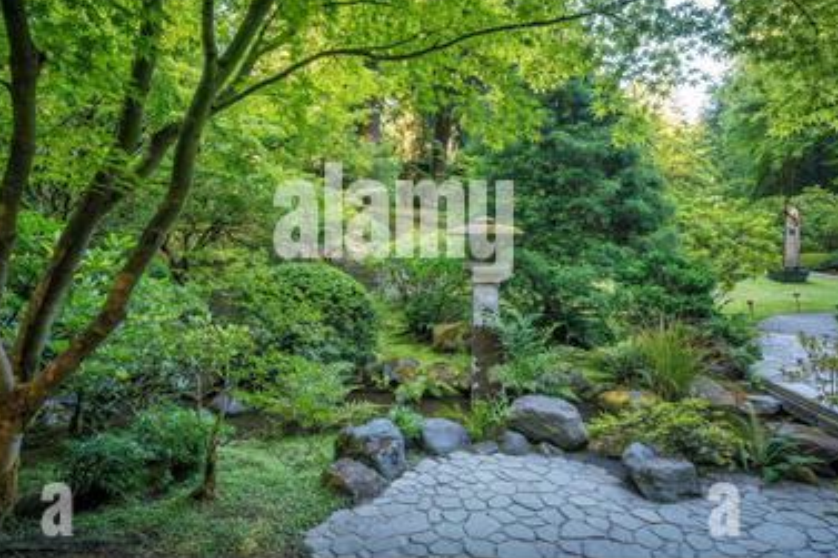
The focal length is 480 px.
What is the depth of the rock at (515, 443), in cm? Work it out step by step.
Opposite edges: (498, 444), (532, 445)
Actual span ≈ 32.5 cm
Span in pixels = √((532 − 498)² + (445 − 444)²) = 34 px
Depth = focal length × actual span ÷ span in pixels = 480 × 32.5 ÷ 34 = 458.8 cm
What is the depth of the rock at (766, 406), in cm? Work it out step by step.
Opposite edges: (746, 405), (781, 405)
Actual span ≈ 36.5 cm
Span in pixels = 781 − 746 = 35 px
Depth = focal length × actual span ÷ span in pixels = 480 × 36.5 ÷ 35 = 500.6 cm
